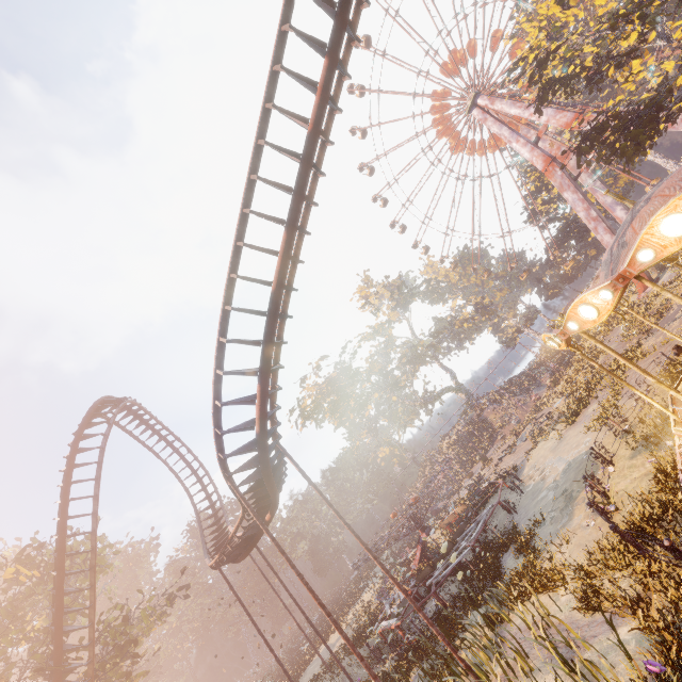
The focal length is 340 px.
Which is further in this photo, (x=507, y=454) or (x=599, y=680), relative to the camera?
(x=507, y=454)

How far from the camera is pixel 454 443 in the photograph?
49.9 metres

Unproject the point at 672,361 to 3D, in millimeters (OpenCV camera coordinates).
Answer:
(14153, 886, 14539)

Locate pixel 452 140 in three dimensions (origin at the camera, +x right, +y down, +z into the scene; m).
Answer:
(15.23, -27.47, 46.62)

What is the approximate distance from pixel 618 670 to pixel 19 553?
2865 cm

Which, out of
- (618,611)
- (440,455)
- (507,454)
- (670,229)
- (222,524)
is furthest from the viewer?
(440,455)

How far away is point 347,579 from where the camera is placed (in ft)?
191

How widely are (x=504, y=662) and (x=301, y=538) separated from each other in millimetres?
69096

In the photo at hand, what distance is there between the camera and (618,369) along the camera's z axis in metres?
21.1

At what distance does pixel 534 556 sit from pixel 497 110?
48.0 m

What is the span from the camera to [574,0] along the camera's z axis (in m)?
23.1

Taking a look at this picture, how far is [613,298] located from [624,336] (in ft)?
87.7

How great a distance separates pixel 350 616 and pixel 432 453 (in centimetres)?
3208

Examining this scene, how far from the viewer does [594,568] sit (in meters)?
9.85

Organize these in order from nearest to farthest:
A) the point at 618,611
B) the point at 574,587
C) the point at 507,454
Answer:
the point at 618,611 < the point at 574,587 < the point at 507,454

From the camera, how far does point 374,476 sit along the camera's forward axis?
79.4 metres

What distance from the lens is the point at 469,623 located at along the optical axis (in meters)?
11.4

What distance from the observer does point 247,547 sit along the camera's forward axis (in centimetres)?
1780

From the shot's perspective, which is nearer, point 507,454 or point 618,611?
point 618,611

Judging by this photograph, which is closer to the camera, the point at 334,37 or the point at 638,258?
the point at 638,258

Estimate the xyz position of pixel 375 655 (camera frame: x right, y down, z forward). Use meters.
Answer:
(2.00, 18.17, 19.67)

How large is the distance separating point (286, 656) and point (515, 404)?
45.7 m

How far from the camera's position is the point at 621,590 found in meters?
8.12
